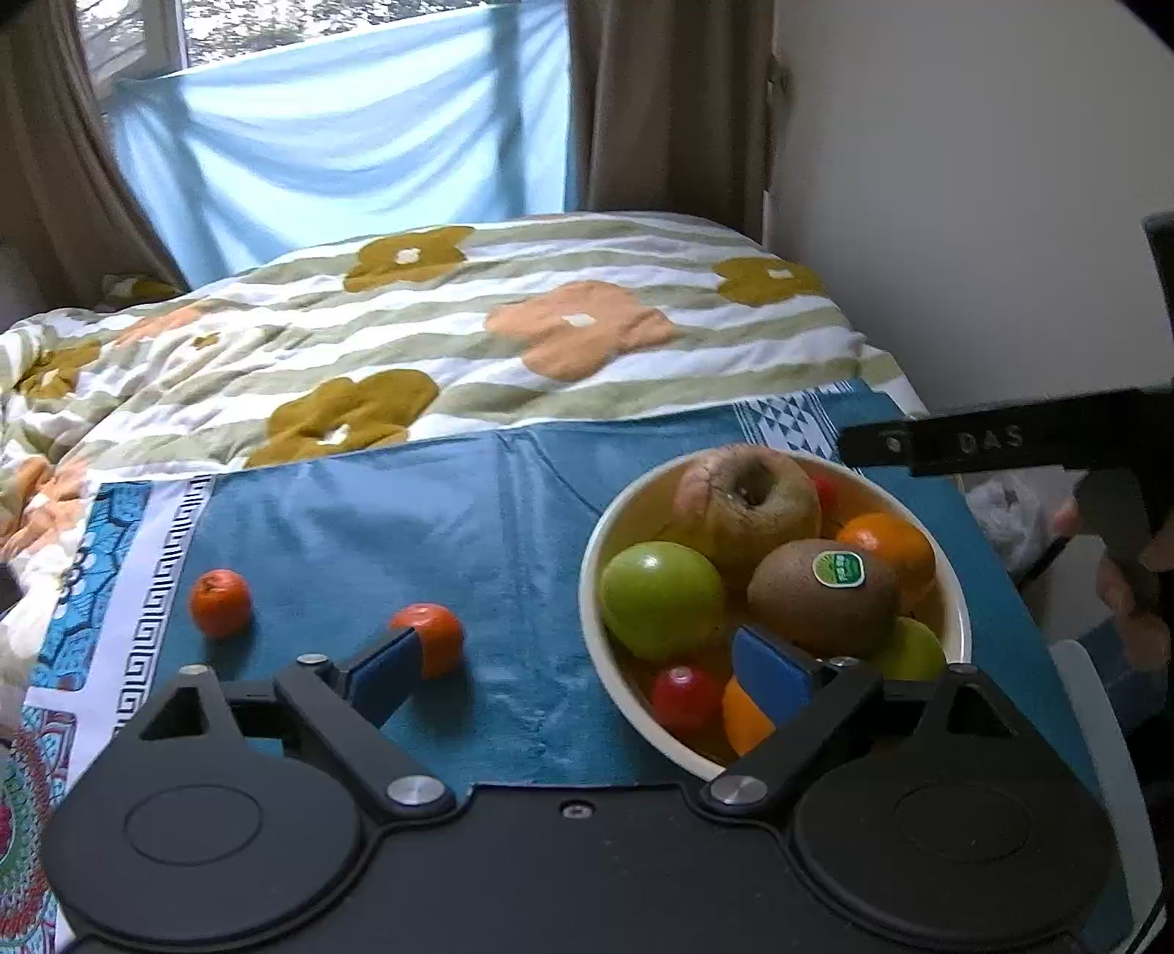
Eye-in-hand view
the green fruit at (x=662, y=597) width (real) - 5.3 centimetres
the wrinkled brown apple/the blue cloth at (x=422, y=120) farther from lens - the blue cloth
